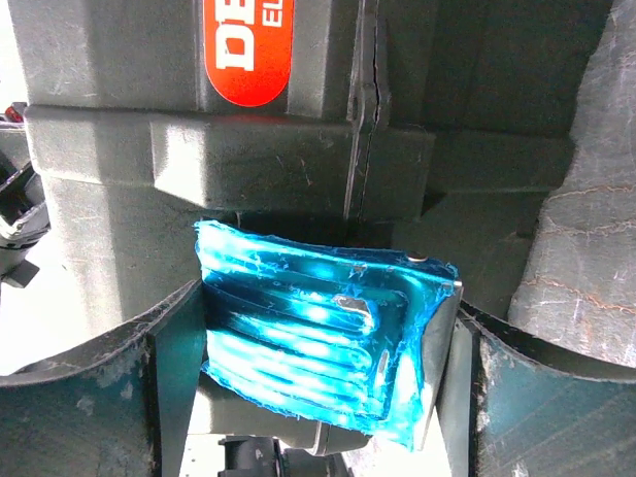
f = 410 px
Question: Depth reading at the point at <631, 290> (mm)?
Answer: Looks like 147 millimetres.

Question: Depth estimate for the point at <230, 421>, please. Answer in mm.
Answer: It's 167 millimetres away.

Question: Judge whether the point at <449, 109> lies more than 95 millimetres away from the camera. (yes/no)
Answer: yes

Question: depth check: the point at <421, 145> vs the point at <459, 167>, which is farther
Answer: Looks like the point at <459, 167>.

Question: How far back from the lens is the point at <635, 162> (mm)?
Answer: About 145 millimetres from the camera.

Question: Where along the depth axis is the point at <492, 145>, counting from the camera (mm)?
Answer: Looks like 158 millimetres.

Question: Find the distance between the point at <459, 167> and the point at <230, 421>. Answer in mm.
Answer: roughly 139 millimetres

